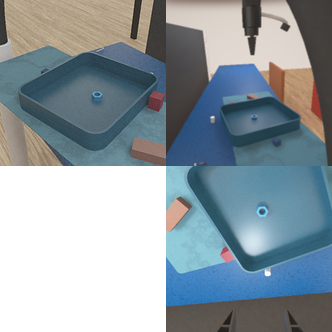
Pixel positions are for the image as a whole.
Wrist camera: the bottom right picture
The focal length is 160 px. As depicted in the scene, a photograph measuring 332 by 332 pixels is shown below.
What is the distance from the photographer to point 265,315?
2.305ft

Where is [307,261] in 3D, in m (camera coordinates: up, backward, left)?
(-0.039, -0.470, -0.178)

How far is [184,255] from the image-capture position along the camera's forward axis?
491mm

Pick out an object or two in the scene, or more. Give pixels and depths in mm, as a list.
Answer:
- block (227, 255): 432 mm
- tray (272, 182): 354 mm
- nut (261, 214): 389 mm
- cap (267, 272): 473 mm

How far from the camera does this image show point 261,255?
46.5 centimetres

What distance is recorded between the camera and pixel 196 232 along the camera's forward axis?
44.6 cm

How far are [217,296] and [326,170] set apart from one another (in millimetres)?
515

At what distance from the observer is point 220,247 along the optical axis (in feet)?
1.524

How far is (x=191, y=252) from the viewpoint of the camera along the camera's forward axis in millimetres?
483

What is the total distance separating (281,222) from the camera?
1.328ft

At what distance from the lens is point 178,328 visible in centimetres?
74.3

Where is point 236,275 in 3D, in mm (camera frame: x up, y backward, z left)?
(-89, -523, 41)

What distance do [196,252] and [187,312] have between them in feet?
1.563
